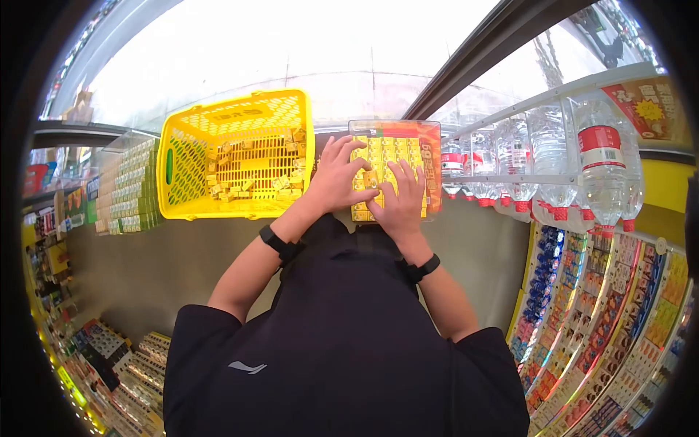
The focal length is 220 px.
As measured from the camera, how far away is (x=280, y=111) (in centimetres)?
52.5

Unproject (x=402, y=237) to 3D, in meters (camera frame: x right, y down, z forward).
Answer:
(0.077, 0.020, 0.418)

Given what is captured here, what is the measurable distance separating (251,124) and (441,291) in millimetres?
695

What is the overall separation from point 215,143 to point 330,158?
1.891ft

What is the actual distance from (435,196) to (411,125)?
252mm

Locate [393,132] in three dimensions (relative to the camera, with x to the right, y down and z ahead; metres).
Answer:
(0.100, -0.306, 0.669)

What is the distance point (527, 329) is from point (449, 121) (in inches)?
67.31

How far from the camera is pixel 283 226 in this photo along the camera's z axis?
359mm

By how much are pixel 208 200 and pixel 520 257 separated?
2.117 m

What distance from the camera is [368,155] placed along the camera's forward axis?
0.639 m

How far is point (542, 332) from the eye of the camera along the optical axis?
1.132m

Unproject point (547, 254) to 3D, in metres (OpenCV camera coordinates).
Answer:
(1.362, 0.202, 1.212)

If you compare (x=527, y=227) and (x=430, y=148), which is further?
(x=527, y=227)

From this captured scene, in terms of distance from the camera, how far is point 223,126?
1.884 feet

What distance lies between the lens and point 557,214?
1.525 feet

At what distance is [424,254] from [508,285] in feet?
5.949

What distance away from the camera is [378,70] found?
1.217 meters

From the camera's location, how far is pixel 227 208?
64.5 centimetres

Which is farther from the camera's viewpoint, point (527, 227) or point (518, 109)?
point (527, 227)

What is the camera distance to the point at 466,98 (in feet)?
3.755
